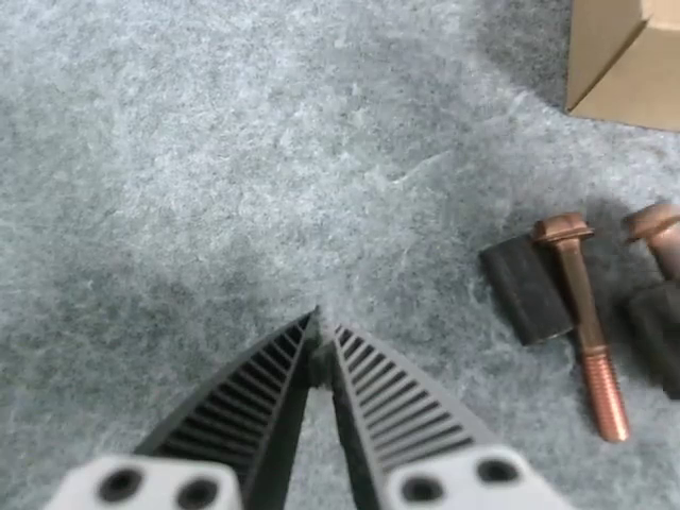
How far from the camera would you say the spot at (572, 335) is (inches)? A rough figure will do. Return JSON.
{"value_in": 6}
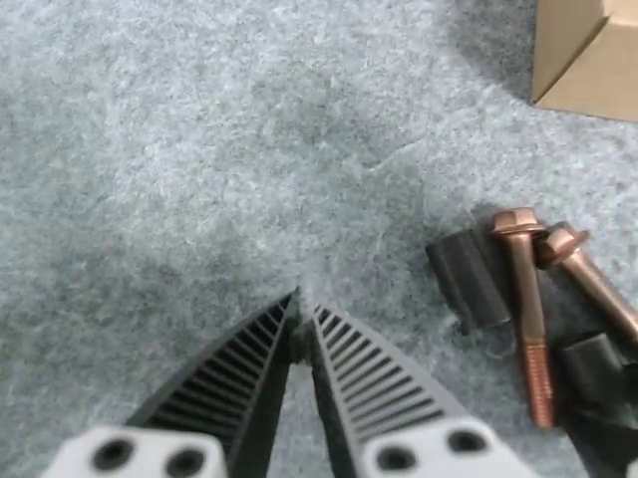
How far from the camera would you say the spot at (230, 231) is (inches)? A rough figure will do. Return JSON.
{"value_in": 6}
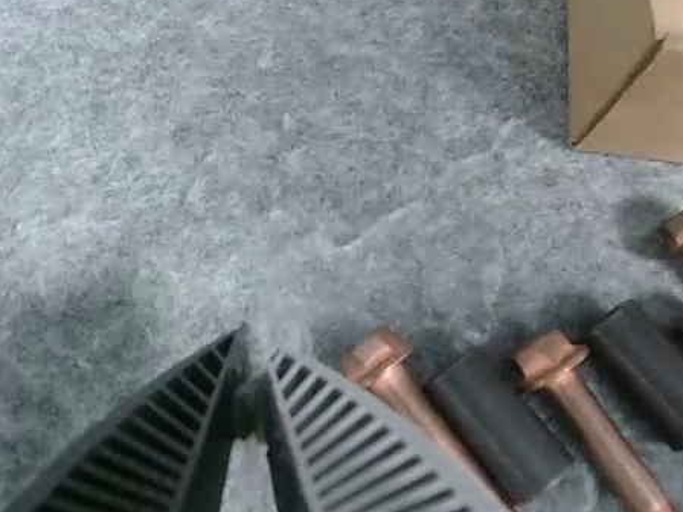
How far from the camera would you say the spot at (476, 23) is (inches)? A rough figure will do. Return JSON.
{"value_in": 8}
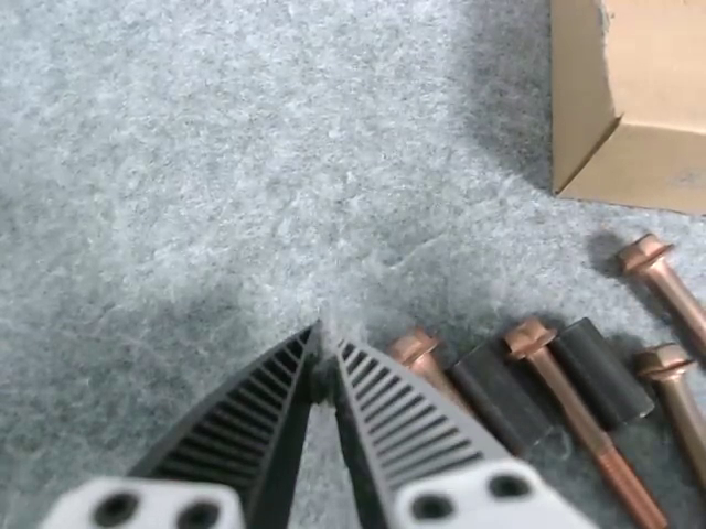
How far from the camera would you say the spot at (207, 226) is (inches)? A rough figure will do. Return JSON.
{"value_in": 7}
